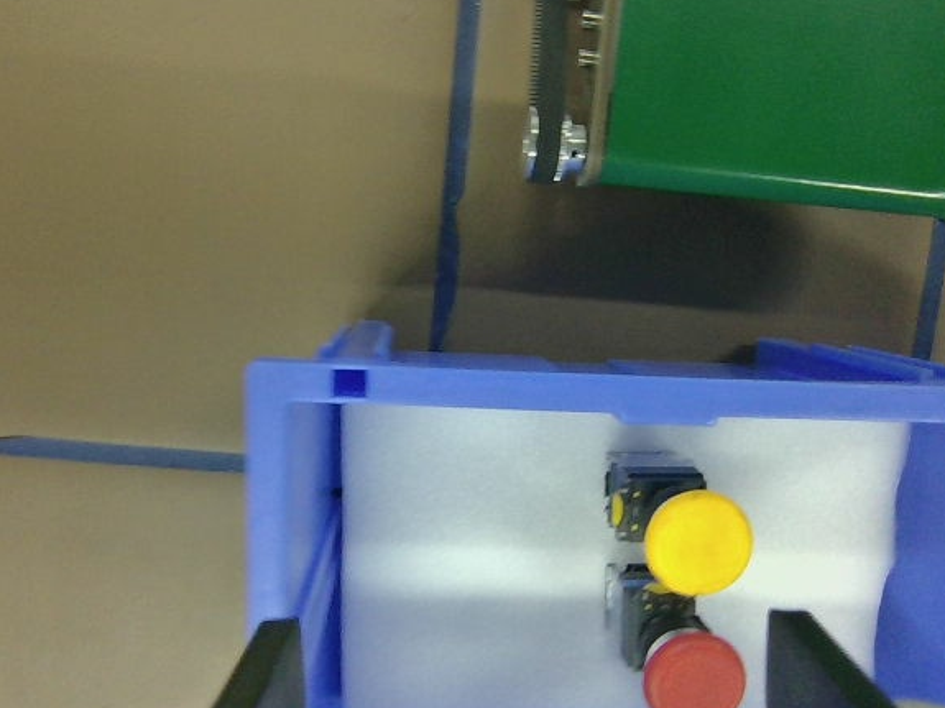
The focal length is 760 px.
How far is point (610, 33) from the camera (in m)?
0.277
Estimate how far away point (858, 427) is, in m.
0.348
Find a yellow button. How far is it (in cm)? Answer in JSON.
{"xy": [697, 541], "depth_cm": 26.8}
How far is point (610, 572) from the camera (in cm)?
34.1
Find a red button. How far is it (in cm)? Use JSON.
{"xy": [694, 679], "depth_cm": 27.4}
